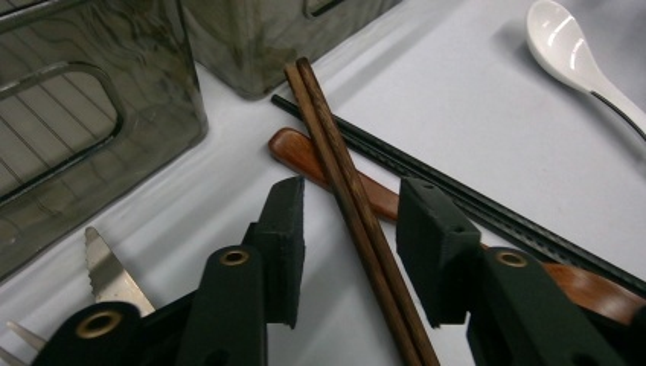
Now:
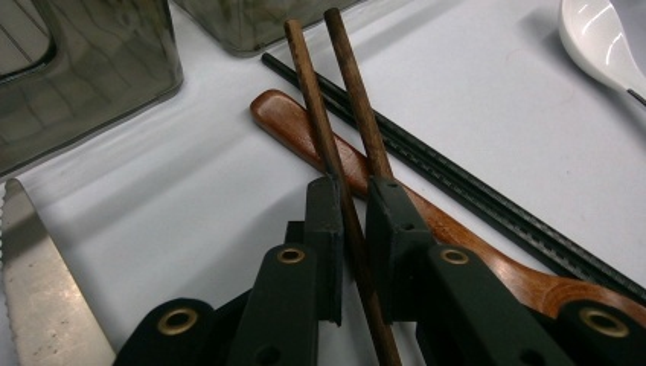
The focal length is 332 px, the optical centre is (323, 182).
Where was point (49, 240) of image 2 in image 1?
[125, 273]
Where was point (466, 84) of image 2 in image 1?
[450, 101]
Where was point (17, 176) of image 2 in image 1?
[90, 223]
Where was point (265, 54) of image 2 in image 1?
[274, 95]
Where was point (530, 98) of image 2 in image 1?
[507, 107]
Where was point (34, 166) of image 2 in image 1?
[100, 214]
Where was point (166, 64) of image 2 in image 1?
[197, 118]
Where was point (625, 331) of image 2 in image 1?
on the gripper
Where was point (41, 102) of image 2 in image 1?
[109, 165]
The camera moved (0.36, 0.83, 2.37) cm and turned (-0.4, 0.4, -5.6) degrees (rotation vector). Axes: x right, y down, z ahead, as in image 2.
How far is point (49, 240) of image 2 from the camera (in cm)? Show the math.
Match in image 1: (125, 273)
Lens distortion: small
With the camera's turn undone = (125, 273) rotated by (0.4, -0.4, 5.6) degrees = (114, 251)
Disparity in x = 114 - 49 = 65 px
Pixels from centre = 114 - 323 = -209 px
Depth = (focal length × move right - pixels from centre × move ahead) / disparity = (332 × 0.36 - (-209) × 2.37) / 65 = (119.52 - (-495.33)) / 65 = 614.85 / 65 = 9.5 cm
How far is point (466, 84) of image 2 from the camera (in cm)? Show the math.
Match in image 1: (450, 101)
Lens distortion: small
With the camera's turn undone = (450, 101) rotated by (0.4, -0.4, 5.6) degrees = (455, 111)
Disparity in y = 111 - 84 = 27 px
Pixels from centre = 111 - 182 = -71 px
Depth = (focal length × move down - pixels from centre × move ahead) / disparity = (332 × 0.83 - (-71) × 2.37) / 27 = (275.56 - (-168.27)) / 27 = 443.83 / 27 = 16.4 cm
